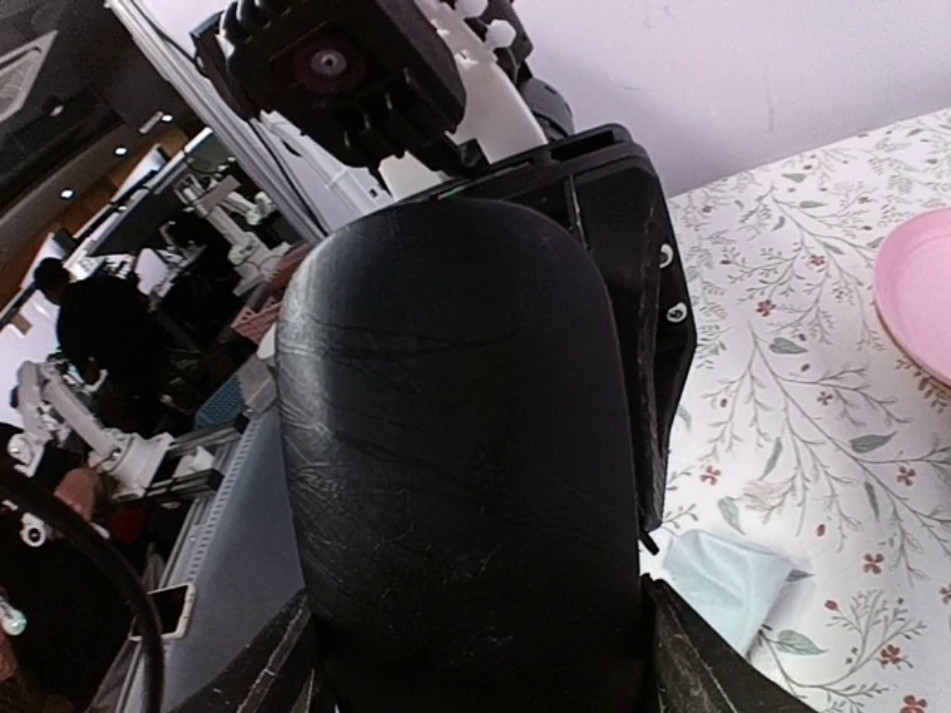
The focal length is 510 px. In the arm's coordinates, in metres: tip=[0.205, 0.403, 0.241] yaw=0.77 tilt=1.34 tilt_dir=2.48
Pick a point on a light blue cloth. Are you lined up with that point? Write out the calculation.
Light blue cloth: pixel (731, 580)
Going straight down, the gripper lands at: (484, 612)
Gap right in the image ≈ 0.042 m
Gap up in the image ≈ 0.073 m
Image right, in the arm's axes = (cos(yaw), sin(yaw)) = (cos(0.77), sin(0.77)) = (0.718, 0.696)
Image up, in the arm's axes = (-sin(yaw), cos(yaw)) = (-0.696, 0.718)
Move = gap right · image right + gap up · image up = 0.042 · (0.718, 0.696) + 0.073 · (-0.696, 0.718) = (-0.021, 0.082) m
Target = tip + move = (0.205, 0.403) + (-0.021, 0.082) = (0.184, 0.485) m
Length of the move = √((-0.021)² + 0.082²) = 0.085 m
Lined up (within 0.02 m)? 0.085 ≥ 0.02, so no
